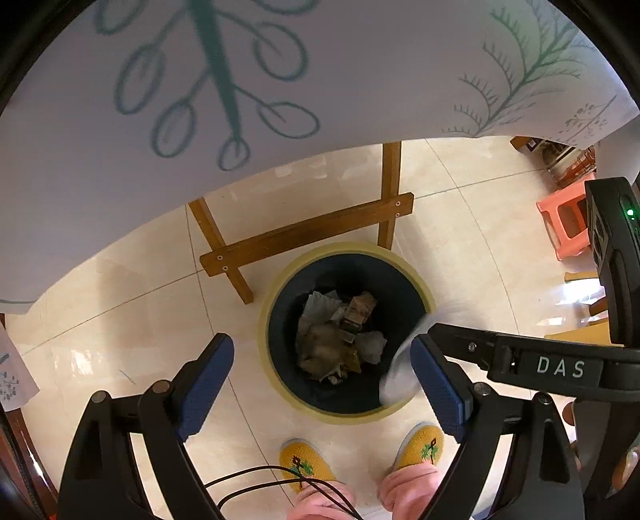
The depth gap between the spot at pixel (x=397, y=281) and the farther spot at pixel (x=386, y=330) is 0.102m.
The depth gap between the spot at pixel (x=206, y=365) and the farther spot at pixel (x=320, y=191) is 0.526m.
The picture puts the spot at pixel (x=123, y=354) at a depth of 0.481m.
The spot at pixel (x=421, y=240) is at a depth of 0.582m.
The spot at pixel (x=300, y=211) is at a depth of 0.595m.
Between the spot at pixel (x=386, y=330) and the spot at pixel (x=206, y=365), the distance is 0.398m.
